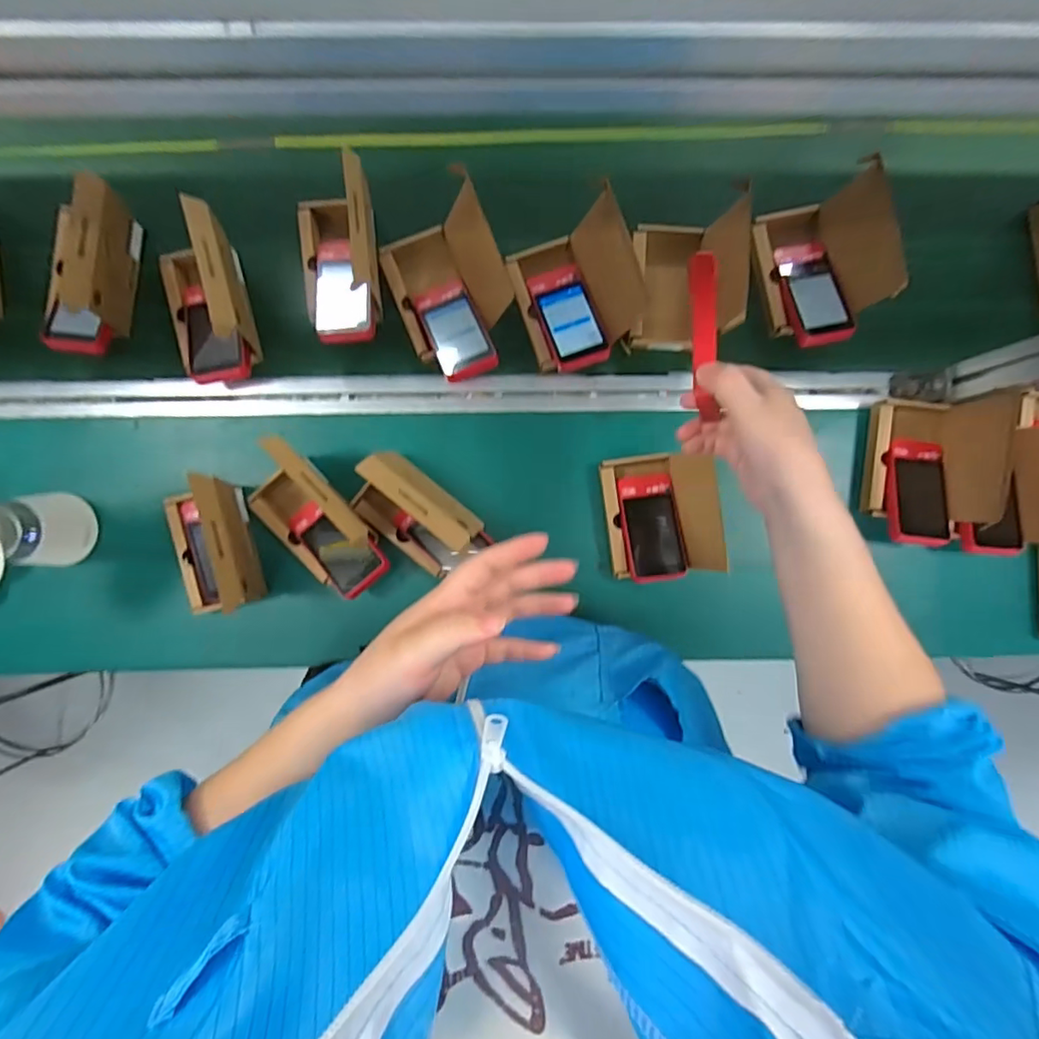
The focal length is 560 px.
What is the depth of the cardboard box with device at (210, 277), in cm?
60.1
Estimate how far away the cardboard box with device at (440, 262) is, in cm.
62.8
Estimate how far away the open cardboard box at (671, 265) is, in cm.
62.6
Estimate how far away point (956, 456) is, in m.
0.578
